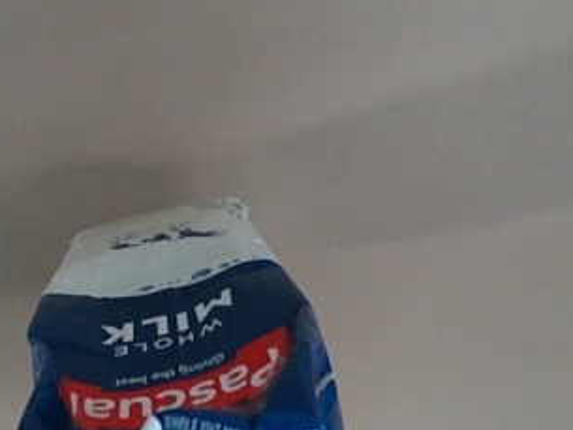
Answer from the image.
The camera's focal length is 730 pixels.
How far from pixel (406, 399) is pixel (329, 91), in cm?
22 cm.
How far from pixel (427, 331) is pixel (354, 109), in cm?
15 cm.
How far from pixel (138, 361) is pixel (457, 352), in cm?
35 cm.
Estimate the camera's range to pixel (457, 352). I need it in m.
0.47 m.
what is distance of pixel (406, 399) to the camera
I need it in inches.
19 in.
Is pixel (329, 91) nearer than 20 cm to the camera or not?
No.
